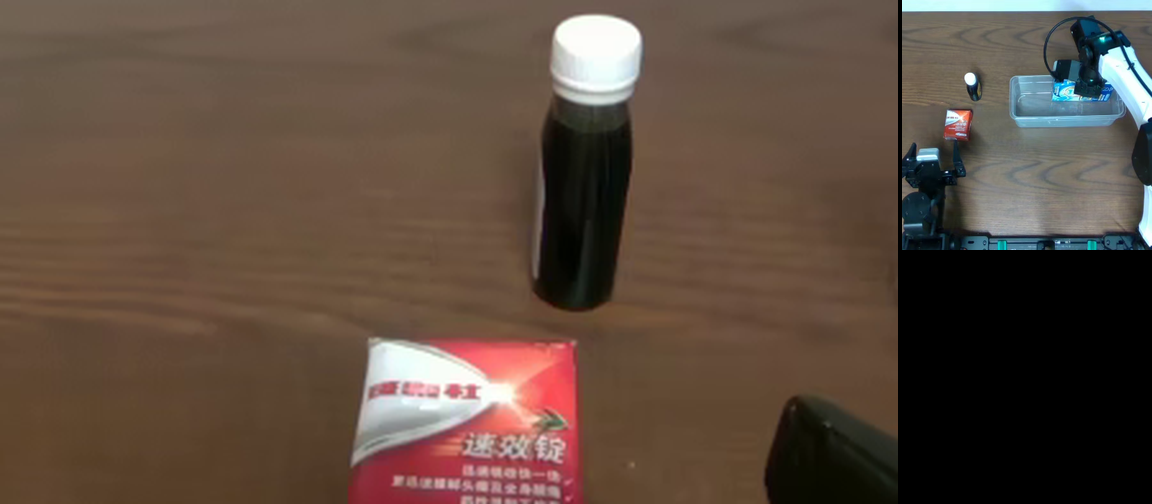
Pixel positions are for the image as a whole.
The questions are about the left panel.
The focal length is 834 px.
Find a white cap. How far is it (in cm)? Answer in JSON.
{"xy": [596, 60], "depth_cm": 27.3}
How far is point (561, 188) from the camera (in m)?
0.304
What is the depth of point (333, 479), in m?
0.275
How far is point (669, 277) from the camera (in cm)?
34.2
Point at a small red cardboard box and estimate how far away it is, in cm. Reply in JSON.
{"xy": [464, 467], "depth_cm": 20.9}
